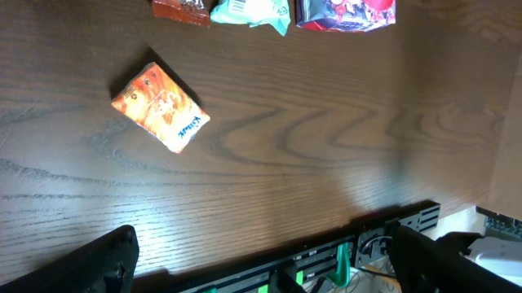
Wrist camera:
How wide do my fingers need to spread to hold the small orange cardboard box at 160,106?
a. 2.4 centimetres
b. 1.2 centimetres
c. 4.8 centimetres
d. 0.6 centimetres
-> c
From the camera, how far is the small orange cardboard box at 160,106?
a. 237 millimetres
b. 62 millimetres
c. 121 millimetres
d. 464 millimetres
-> a
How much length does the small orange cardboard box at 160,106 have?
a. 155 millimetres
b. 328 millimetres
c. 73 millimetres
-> c
